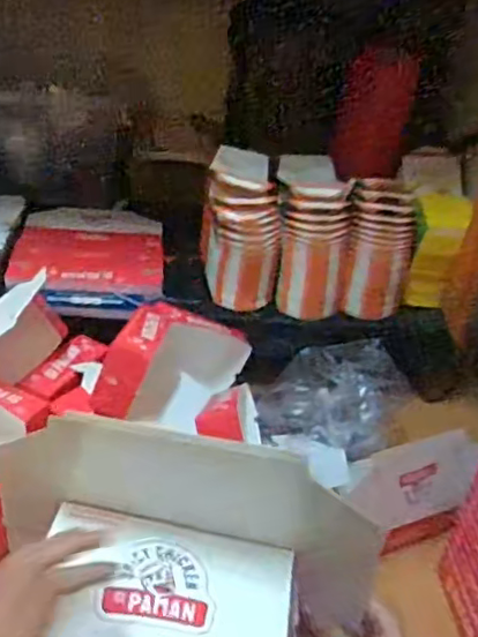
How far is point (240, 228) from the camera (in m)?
1.19
